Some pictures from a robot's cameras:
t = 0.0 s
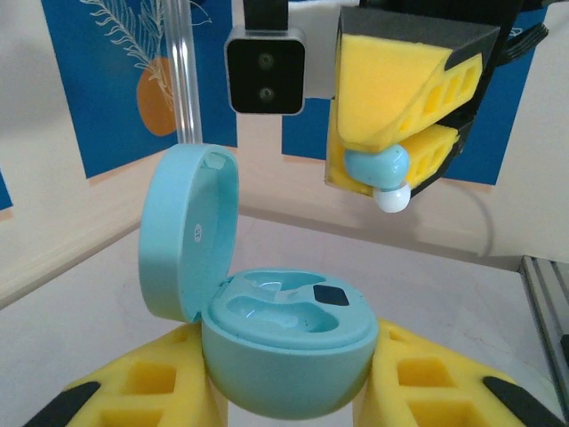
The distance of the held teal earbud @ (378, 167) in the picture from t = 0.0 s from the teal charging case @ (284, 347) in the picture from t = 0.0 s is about 6.6 cm.
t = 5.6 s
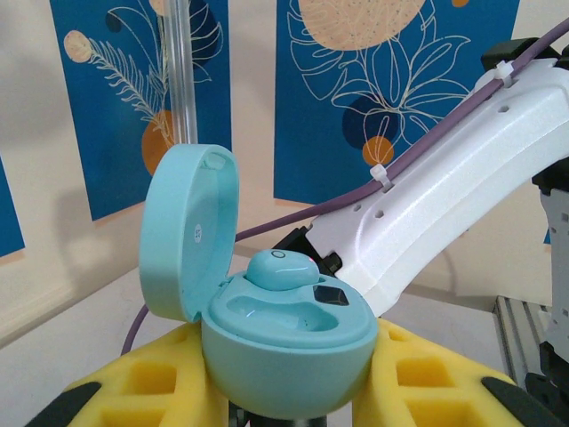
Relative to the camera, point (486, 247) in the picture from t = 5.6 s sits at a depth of 66.3 cm.
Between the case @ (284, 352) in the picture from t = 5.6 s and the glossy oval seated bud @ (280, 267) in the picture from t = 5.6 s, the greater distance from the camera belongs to the glossy oval seated bud.
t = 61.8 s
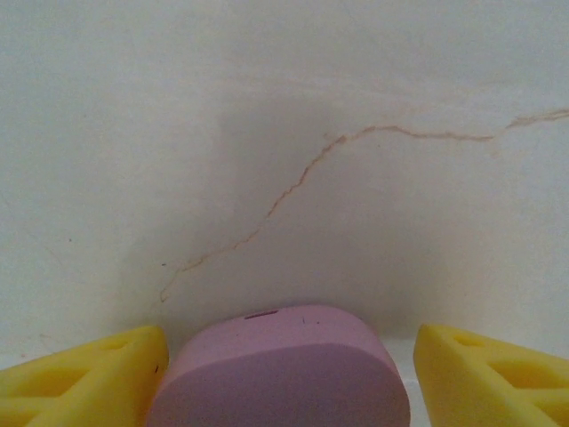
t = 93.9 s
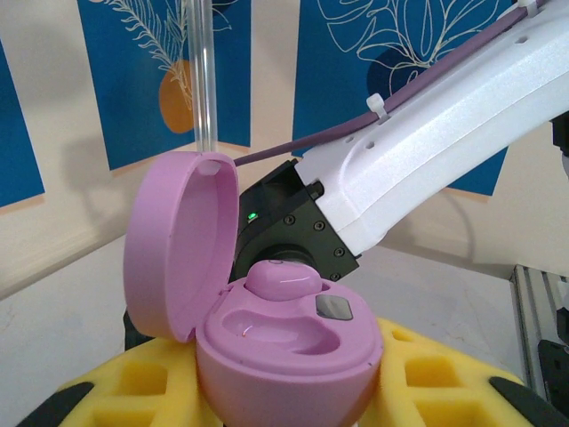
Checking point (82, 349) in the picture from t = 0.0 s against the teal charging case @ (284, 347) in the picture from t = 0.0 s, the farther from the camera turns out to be point (82, 349) in the picture from t = 0.0 s.
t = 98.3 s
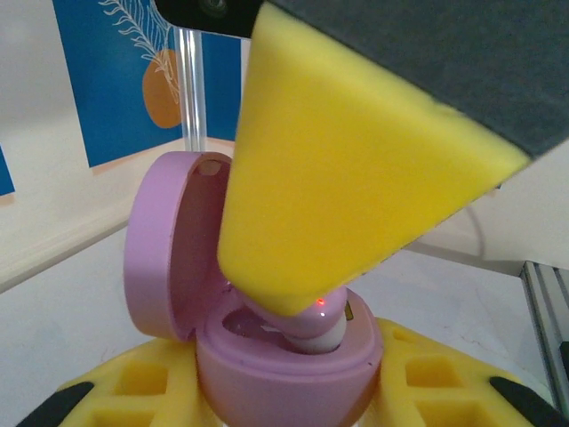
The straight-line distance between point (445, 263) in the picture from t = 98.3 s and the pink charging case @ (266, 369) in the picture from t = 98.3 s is 62.4 cm.
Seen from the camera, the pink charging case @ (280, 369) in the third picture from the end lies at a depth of 7.2 cm.
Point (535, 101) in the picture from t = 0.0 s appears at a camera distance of 54.1 cm.
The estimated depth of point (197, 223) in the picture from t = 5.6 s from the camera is 9.2 cm.
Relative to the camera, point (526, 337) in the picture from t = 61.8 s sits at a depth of 9.9 cm.
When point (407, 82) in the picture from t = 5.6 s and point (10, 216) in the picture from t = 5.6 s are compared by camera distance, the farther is point (407, 82) in the picture from t = 5.6 s.
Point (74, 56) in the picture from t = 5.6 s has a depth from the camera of 58.3 cm.
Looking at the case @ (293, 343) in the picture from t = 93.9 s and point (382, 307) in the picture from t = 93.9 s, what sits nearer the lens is the case @ (293, 343) in the picture from t = 93.9 s.
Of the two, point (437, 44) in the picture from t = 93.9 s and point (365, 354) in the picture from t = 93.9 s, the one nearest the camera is point (365, 354) in the picture from t = 93.9 s.
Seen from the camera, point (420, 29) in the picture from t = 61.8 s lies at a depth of 8.2 cm.
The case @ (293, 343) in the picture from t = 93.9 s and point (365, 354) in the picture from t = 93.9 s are 1.5 cm apart.
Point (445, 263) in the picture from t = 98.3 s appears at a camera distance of 60.9 cm.
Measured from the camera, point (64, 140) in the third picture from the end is 8.5 cm away.
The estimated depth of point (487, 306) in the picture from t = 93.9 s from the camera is 55.3 cm.
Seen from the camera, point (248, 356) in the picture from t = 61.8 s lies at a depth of 7.2 cm.
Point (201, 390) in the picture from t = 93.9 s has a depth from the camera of 6.6 cm.
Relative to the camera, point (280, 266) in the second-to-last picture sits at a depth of 9.1 cm.
